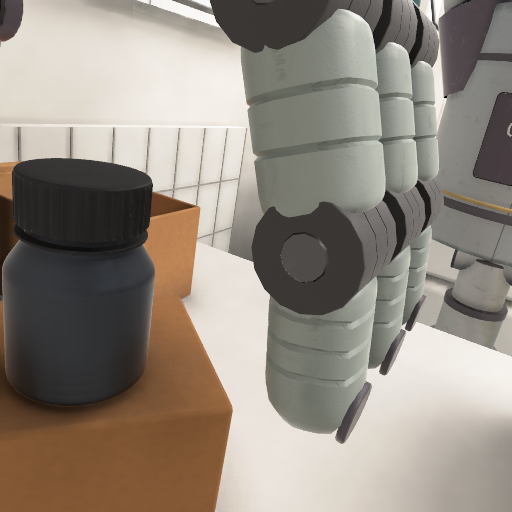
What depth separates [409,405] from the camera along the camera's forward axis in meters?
0.376

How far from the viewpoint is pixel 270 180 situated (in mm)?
95

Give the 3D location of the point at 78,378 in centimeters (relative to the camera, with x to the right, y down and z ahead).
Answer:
(-6.9, 4.8, 17.9)

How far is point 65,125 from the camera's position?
4.050 feet

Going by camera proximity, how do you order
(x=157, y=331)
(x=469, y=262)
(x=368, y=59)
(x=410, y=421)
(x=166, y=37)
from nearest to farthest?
(x=368, y=59), (x=157, y=331), (x=410, y=421), (x=469, y=262), (x=166, y=37)

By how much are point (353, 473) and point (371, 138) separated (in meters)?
0.265

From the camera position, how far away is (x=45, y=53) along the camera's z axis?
119.8 cm

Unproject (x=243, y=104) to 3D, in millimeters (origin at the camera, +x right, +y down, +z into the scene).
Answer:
(-56, -681, 2065)

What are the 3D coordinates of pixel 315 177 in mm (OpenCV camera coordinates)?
(12, -15, 90)

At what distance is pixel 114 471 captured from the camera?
0.632ft

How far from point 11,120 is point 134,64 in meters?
0.456

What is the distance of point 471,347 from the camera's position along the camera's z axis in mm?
488

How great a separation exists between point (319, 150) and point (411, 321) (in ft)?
0.332

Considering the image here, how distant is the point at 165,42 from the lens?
1546mm

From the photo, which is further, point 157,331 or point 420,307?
point 157,331

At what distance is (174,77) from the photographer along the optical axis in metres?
1.635

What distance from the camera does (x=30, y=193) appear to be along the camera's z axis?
160mm

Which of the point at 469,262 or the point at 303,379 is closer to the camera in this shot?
the point at 303,379

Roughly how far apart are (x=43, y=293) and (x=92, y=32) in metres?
1.358

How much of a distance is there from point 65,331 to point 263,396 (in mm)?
217

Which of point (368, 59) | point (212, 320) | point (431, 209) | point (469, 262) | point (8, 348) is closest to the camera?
point (368, 59)

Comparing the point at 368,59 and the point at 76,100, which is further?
the point at 76,100

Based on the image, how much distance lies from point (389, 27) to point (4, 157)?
3.885ft
